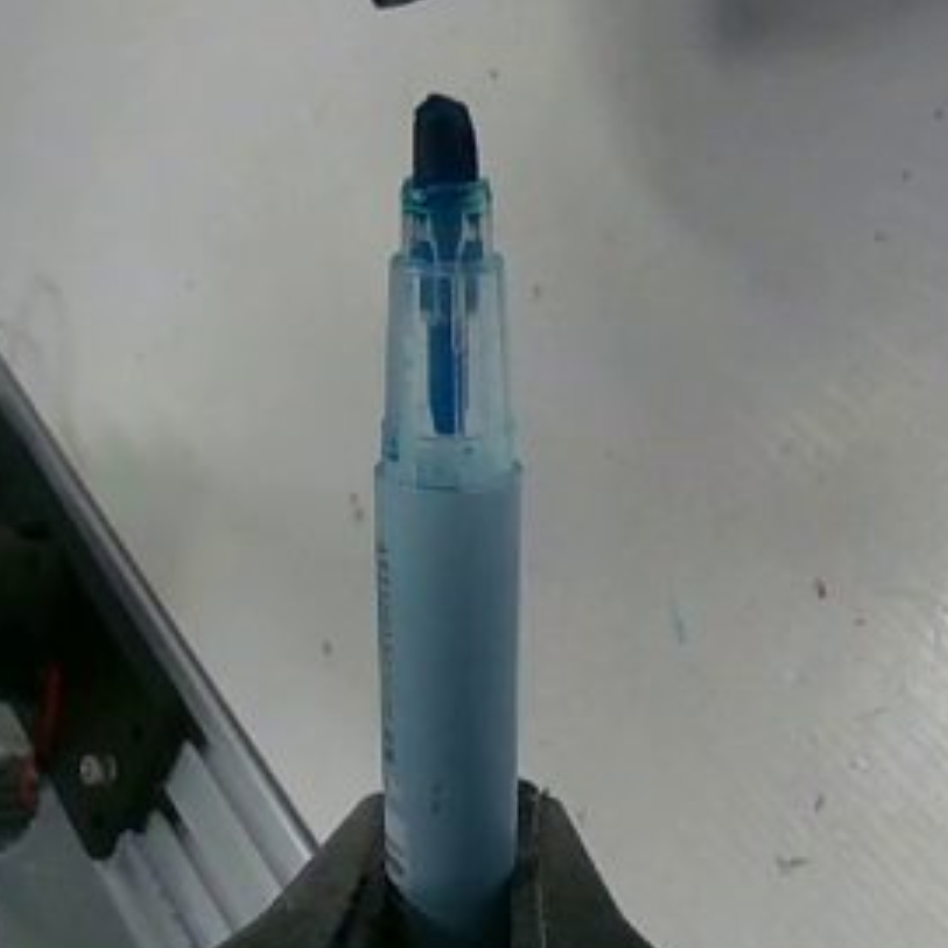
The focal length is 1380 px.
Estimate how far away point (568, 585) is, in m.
0.326
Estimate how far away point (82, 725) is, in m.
0.471
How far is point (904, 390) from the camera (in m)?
0.263
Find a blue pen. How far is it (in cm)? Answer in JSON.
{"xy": [449, 477], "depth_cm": 9.9}
